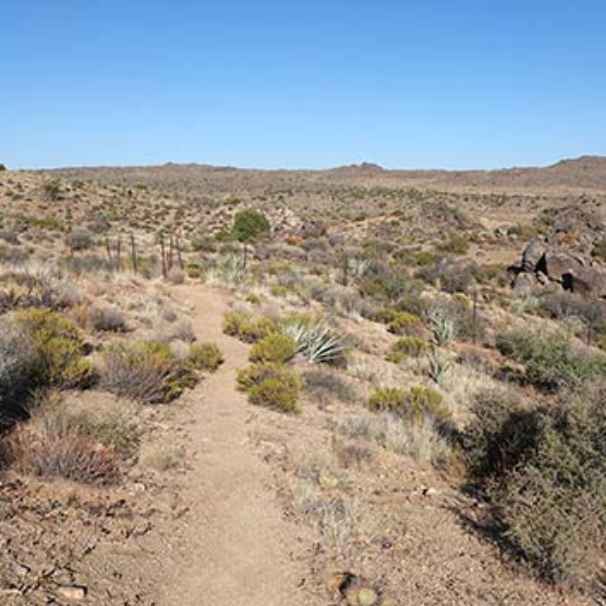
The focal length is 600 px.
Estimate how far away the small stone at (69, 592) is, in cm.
407.4
